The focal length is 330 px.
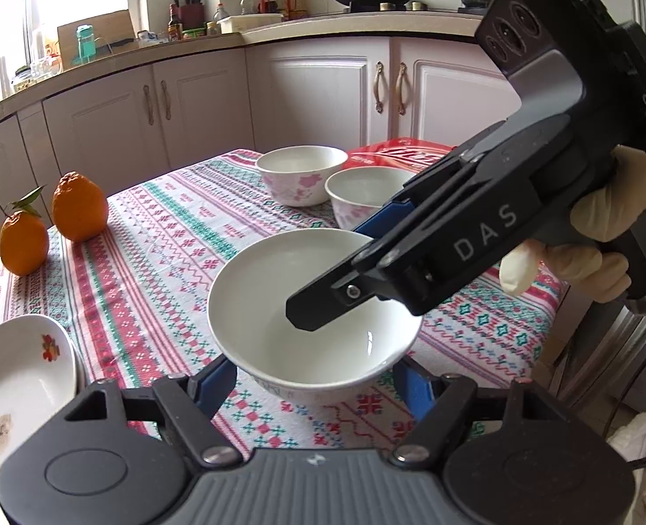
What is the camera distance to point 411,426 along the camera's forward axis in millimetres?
167

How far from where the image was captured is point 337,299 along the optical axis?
12.3 cm

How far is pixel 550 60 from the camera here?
0.087 metres

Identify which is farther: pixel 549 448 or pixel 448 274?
pixel 448 274

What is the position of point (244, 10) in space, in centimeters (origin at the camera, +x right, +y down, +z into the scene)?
(-33.6, -112.3, 110.2)

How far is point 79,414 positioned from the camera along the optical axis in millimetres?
63

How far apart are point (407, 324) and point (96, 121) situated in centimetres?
108.2

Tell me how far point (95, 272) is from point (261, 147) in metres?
1.077

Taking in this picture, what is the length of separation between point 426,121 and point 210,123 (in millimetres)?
774

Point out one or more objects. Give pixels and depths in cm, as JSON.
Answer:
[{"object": "plain white bowl", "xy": [268, 308], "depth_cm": 18.1}]

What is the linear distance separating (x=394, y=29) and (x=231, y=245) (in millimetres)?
672

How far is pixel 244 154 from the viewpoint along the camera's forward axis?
0.583m

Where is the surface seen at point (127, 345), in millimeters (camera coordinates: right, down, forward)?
(-154, 64, 219)

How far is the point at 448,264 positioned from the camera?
8.8cm

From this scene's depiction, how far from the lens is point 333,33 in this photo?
0.739 metres

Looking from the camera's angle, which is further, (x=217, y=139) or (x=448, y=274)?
(x=217, y=139)

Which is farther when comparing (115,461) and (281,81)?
(281,81)

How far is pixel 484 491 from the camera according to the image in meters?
0.042
